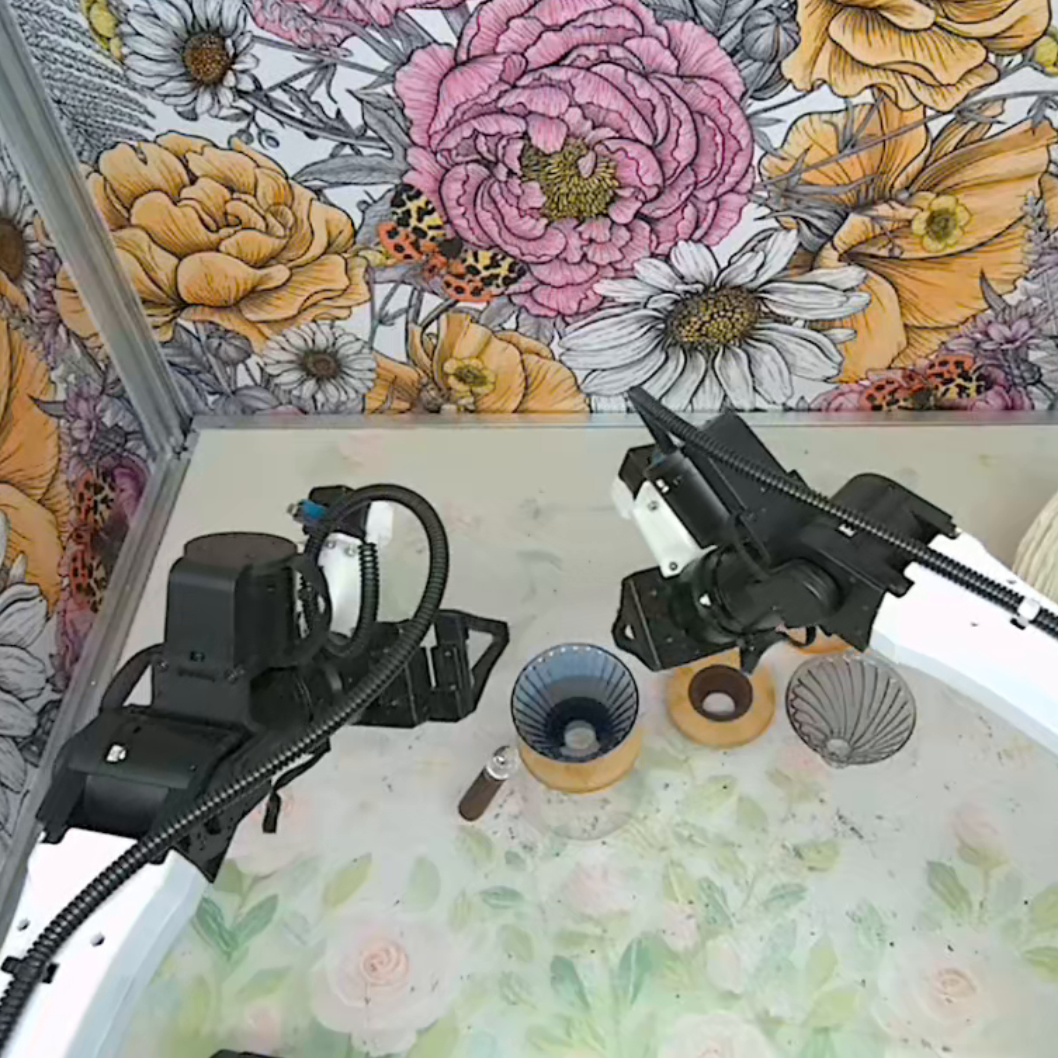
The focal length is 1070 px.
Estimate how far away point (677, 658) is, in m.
0.687
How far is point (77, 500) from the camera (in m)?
1.087
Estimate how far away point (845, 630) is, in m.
0.562
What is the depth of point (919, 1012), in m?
0.832
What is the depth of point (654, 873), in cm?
90.1
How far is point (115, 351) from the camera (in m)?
1.152
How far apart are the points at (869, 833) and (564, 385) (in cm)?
61.1
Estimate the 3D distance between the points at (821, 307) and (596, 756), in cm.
56.6
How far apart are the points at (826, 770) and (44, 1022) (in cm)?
67.2
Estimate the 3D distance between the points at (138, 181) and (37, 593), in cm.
40.9
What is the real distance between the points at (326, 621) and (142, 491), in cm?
69.6
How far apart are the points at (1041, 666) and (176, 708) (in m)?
0.425
